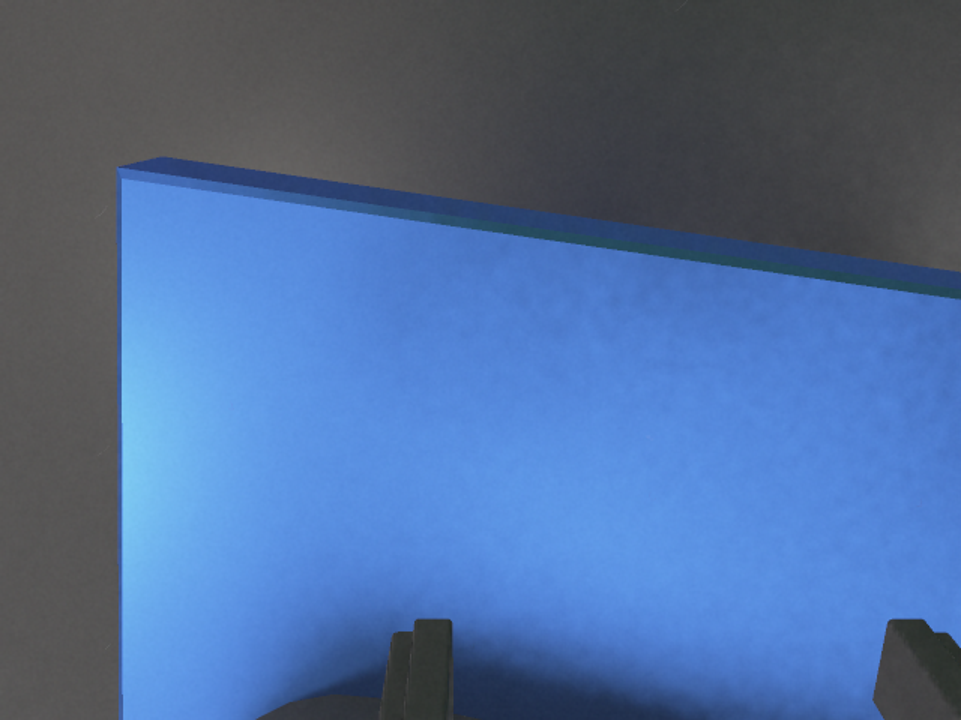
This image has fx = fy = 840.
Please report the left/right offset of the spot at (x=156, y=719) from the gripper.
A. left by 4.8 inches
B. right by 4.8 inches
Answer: A.
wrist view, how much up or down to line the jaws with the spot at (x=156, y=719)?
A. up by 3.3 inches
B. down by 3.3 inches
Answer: B.
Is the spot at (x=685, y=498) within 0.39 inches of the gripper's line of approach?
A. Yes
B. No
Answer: B.
